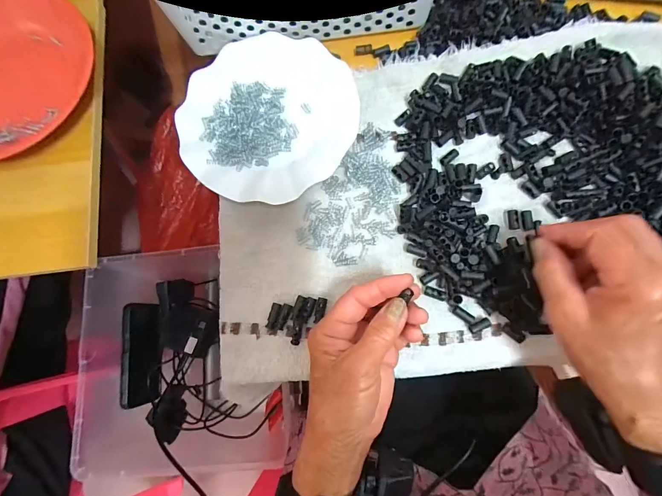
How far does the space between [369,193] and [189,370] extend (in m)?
0.474

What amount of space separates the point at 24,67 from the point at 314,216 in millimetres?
369

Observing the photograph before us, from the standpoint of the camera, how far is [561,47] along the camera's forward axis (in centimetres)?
32.7

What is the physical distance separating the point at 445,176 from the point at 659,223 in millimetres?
179

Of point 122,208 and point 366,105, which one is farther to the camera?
point 122,208

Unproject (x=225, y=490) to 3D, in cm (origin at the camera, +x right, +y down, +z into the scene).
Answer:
(-23.7, 54.6, 75.7)

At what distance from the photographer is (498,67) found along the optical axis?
33.2 cm

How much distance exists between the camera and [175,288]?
1.981 ft

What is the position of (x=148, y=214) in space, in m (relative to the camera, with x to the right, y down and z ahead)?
(-0.389, -0.072, 0.716)

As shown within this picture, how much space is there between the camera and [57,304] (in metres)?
0.497

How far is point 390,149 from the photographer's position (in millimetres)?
347

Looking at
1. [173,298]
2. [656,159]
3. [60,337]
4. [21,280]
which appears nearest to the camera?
[656,159]

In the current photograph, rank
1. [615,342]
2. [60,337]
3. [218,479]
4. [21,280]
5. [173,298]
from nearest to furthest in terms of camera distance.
[615,342] < [21,280] < [60,337] < [173,298] < [218,479]

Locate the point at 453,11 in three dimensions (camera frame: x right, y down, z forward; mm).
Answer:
(131, -253, 360)

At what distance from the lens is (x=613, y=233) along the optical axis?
224 mm

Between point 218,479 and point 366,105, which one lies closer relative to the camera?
point 366,105

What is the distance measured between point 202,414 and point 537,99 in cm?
65.1

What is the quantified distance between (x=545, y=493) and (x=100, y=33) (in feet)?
2.141

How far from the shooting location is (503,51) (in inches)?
13.38

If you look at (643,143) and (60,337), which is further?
(60,337)

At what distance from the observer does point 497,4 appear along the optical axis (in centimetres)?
36.3

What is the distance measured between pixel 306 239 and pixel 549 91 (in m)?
0.271

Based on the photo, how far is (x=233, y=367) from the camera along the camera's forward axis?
31.4 cm
